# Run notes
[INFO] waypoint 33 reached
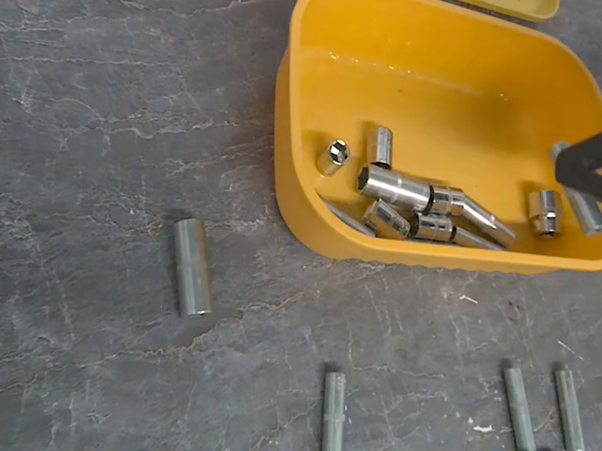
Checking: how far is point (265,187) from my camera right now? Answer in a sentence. It's 346 mm away.
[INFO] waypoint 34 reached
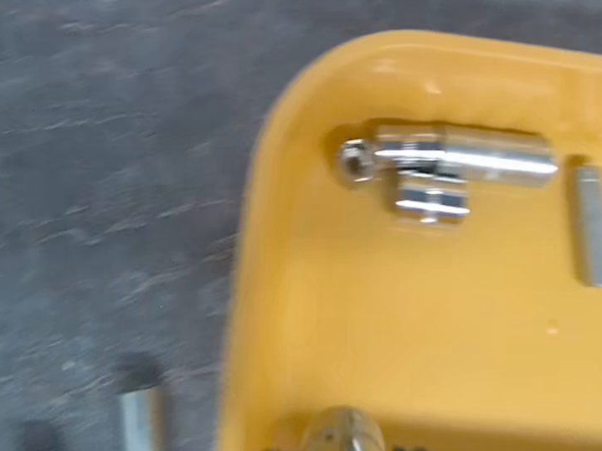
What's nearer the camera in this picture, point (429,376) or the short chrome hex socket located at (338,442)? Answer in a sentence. The short chrome hex socket located at (338,442) is the nearer one.
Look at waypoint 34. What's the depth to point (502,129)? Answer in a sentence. I'd say 224 mm.
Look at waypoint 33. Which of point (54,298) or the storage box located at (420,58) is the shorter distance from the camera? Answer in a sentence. The closer one is point (54,298).
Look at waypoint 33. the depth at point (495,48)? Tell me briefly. Estimated at 388 mm.
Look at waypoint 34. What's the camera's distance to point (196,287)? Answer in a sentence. That's 228 mm.
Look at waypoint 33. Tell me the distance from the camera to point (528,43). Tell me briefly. Roughly 384 mm from the viewpoint.
